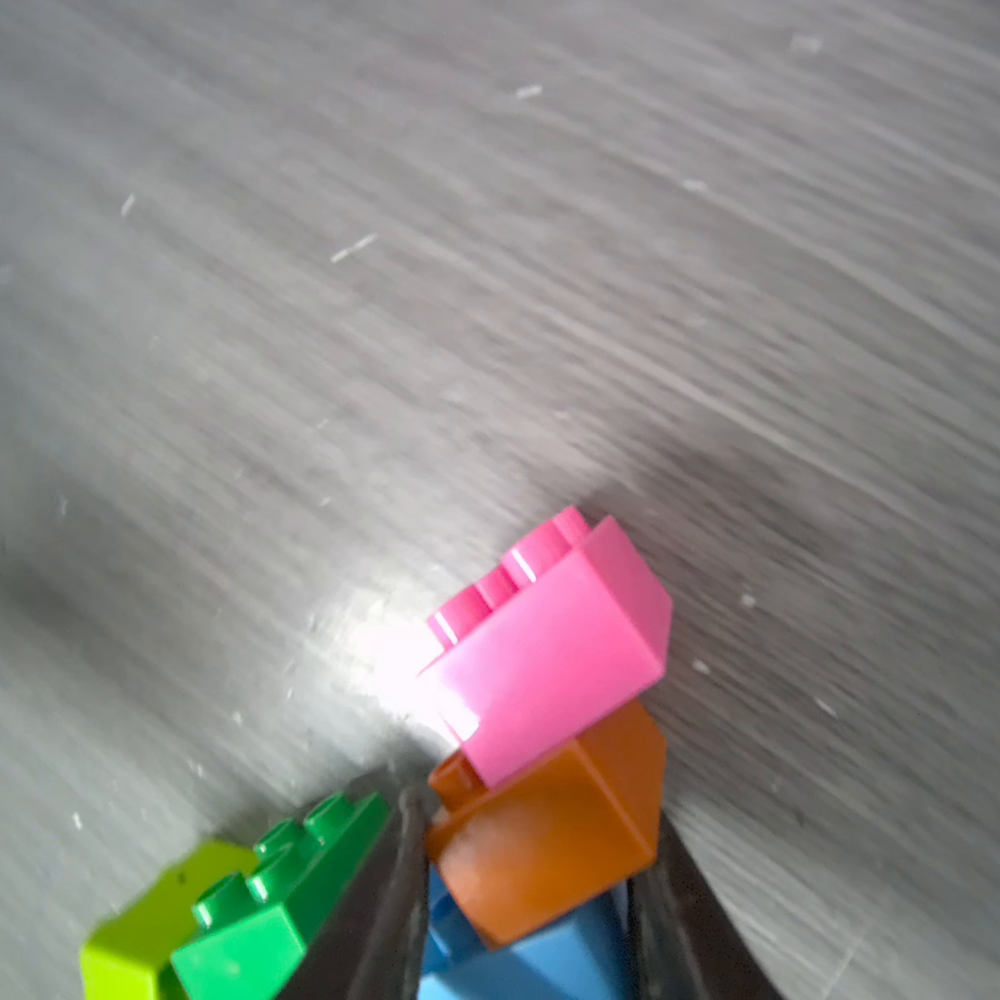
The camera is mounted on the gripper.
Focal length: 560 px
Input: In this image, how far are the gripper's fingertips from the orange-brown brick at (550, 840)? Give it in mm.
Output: 18 mm.
